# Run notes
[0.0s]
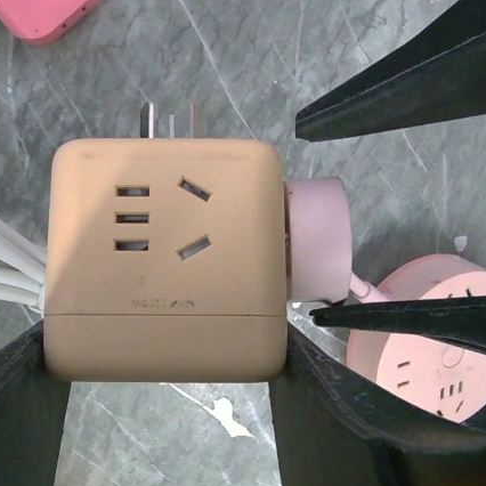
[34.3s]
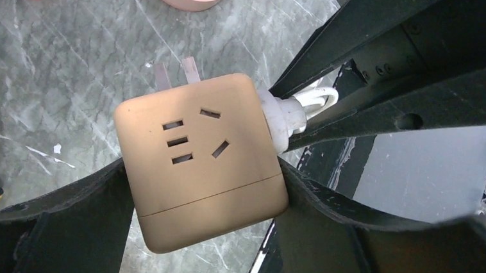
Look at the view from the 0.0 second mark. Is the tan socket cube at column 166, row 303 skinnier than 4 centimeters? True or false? false
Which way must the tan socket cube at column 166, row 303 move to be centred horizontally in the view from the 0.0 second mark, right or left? right
